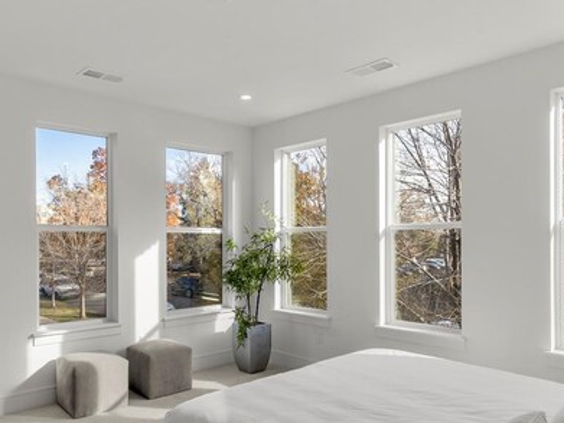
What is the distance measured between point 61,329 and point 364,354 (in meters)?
2.61

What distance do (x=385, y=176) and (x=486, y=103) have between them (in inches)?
41.4

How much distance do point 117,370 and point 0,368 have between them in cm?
91

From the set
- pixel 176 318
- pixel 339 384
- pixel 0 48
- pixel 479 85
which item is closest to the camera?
pixel 339 384

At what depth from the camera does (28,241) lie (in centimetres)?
380

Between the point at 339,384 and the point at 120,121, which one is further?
the point at 120,121

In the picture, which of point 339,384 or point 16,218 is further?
point 16,218

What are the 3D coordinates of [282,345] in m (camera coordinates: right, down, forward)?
(-0.01, 1.49, 5.25)

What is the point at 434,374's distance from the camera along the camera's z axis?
2720mm

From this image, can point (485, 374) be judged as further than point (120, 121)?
No

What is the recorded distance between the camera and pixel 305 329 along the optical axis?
5.02m

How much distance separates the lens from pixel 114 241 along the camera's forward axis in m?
4.41

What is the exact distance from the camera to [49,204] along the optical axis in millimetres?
4096

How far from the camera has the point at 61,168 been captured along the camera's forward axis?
4207mm

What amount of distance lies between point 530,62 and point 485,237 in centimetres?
127

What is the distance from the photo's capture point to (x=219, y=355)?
16.9 ft

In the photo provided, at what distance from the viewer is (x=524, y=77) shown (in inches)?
142

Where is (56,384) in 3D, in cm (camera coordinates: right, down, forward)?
(-190, 146, 382)

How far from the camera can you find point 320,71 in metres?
3.86

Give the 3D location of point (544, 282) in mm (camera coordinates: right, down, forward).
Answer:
(1809, 498, 3452)

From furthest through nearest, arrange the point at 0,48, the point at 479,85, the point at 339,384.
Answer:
the point at 479,85, the point at 0,48, the point at 339,384

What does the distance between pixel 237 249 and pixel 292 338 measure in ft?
3.81

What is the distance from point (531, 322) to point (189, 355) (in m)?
2.77
